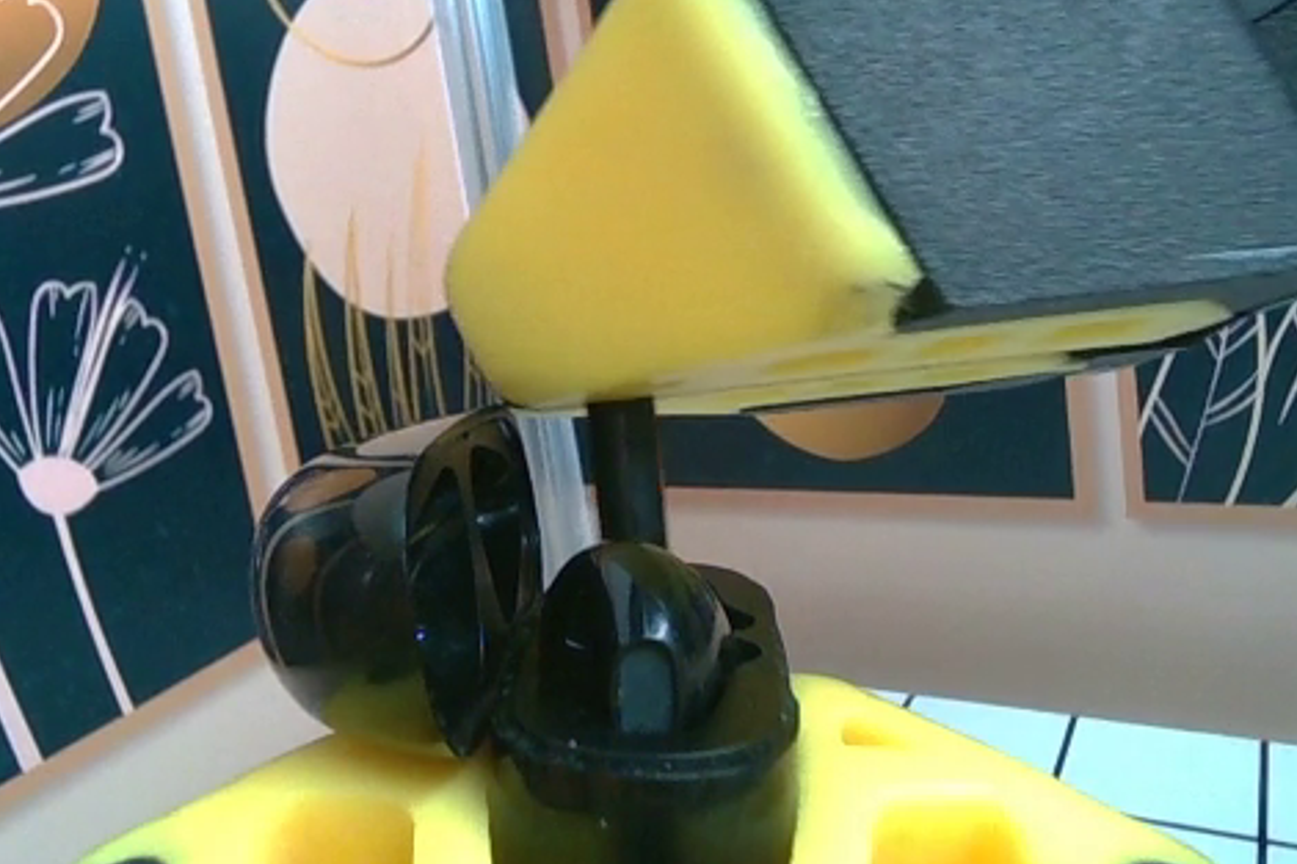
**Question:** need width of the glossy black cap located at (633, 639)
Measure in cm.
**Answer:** 1.2 centimetres

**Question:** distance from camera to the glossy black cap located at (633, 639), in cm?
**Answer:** 6.7 centimetres

